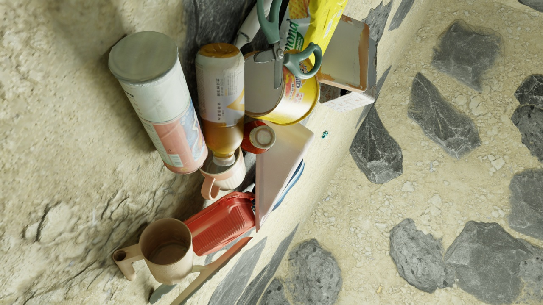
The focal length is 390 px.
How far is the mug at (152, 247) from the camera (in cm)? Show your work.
Edges: (112, 254), (193, 254)
Actual size across the view ≈ 13.7 cm
Size in pixels = 193 - 112 = 81 px
Distance from the camera = focal length * actual size / size in pixels = 390 * 13.7 / 81 = 66.0 cm
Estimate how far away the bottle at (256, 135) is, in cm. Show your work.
Edges: (243, 137), (275, 137)
Actual size across the view ≈ 5.5 cm
Size in pixels = 275 - 243 = 32 px
Distance from the camera = focal length * actual size / size in pixels = 390 * 5.5 / 32 = 67.0 cm
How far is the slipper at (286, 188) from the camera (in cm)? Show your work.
Edges: (251, 201), (302, 173)
Actual size across the view ≈ 16.5 cm
Size in pixels = sqrt((302 - 251)^2 + (201 - 173)^2) = 58 px
Distance from the camera = focal length * actual size / size in pixels = 390 * 16.5 / 58 = 110.9 cm
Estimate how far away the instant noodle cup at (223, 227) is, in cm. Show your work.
Edges: (192, 240), (254, 200)
Actual size across the view ≈ 15.2 cm
Size in pixels = sqrt((254 - 192)^2 + (240 - 200)^2) = 74 px
Distance from the camera = focal length * actual size / size in pixels = 390 * 15.2 / 74 = 80.1 cm
